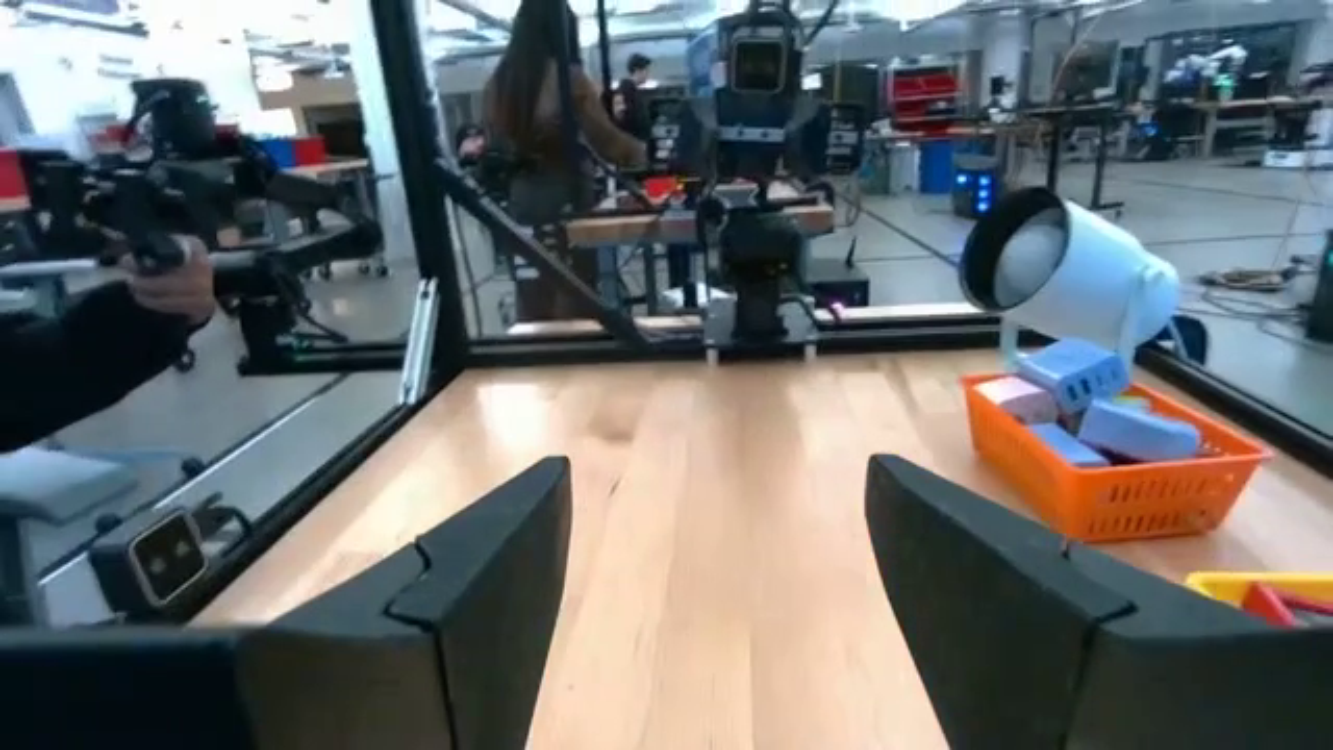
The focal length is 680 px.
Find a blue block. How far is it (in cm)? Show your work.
Position in the image: (1075, 367)
Endpoints: (1040, 387), (1117, 356)
Apparent size = sqrt((1117 - 1040)**2 + (387 - 356)**2) = 83 px
Actual size ~ 5.2 cm
Depth = focal length * actual size / apparent size = 680 * 5.2 / 83 = 42.6 cm
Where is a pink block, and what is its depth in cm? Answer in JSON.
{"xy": [1011, 392], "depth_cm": 46.6}
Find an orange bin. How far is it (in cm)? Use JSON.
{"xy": [1169, 498], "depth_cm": 38.0}
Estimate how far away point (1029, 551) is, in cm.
7.1
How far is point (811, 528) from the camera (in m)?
0.436
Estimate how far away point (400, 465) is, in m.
0.571
